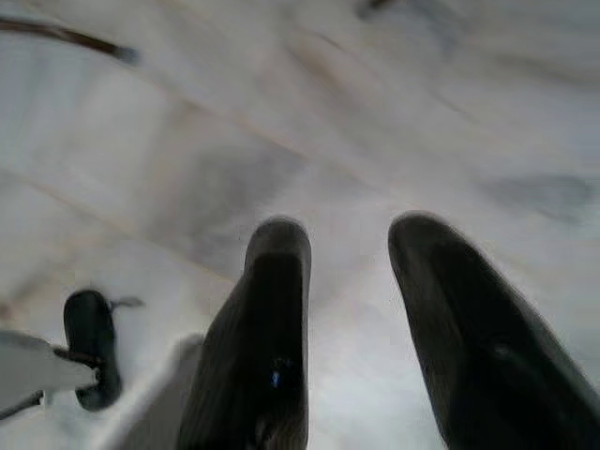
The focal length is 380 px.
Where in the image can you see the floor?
(188, 159)

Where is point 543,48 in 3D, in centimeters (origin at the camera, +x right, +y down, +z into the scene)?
(57.4, -41.0, 88.2)

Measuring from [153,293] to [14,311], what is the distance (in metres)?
0.247

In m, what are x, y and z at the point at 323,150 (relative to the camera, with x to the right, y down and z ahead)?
(0.042, -0.124, 0.652)

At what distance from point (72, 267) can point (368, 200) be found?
0.529 m

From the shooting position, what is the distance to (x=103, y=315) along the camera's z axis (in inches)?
25.23

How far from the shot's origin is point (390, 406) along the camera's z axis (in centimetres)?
62.1

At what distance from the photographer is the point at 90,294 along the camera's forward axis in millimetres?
644

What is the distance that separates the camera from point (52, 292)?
656 mm

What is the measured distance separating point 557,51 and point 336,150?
0.661m

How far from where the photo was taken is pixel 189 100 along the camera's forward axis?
0.678 meters

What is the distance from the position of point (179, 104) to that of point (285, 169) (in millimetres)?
229

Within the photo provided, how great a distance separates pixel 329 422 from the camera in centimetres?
62.6

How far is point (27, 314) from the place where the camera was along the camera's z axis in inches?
25.78

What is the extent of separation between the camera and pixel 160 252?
2.153 ft
